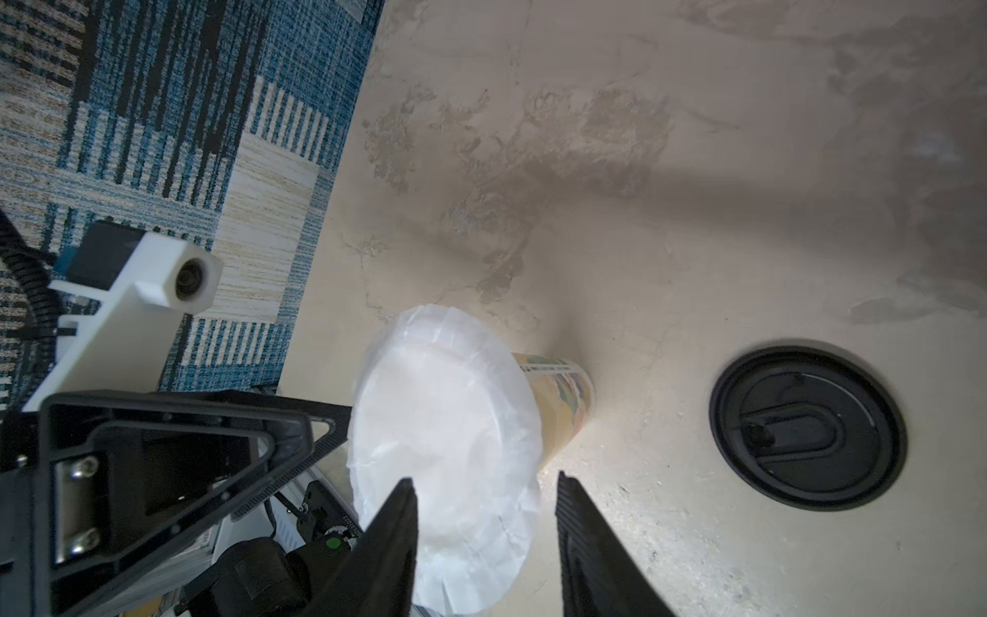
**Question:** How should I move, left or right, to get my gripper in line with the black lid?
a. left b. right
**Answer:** b

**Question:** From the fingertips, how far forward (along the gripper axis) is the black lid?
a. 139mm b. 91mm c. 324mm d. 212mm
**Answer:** b

